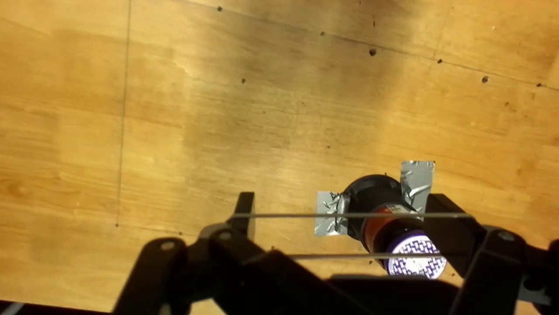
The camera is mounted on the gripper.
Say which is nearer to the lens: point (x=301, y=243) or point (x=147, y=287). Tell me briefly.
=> Looks like point (x=147, y=287).
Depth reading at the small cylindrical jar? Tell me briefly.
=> Estimated at 34.6 centimetres.
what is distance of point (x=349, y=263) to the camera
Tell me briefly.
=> 48.5 centimetres or so.
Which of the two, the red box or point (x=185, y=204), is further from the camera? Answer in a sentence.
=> This photo doesn't show any red box.
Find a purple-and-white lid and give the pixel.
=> (x=416, y=264)
